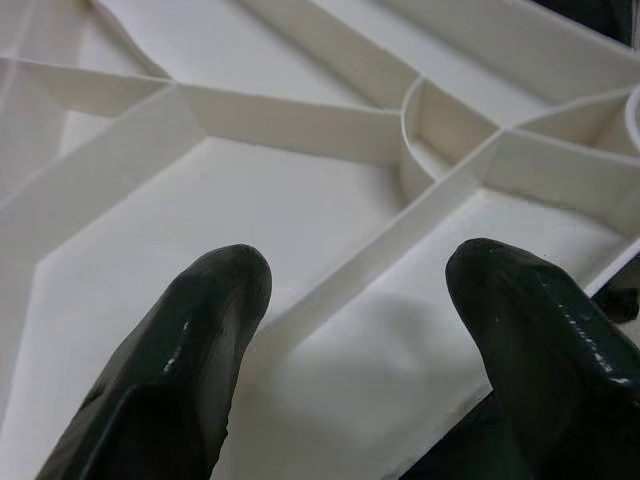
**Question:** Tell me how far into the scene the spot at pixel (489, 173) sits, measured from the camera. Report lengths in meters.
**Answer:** 0.140m

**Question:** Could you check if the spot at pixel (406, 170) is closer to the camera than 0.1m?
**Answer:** no

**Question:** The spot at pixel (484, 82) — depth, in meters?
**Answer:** 0.171m

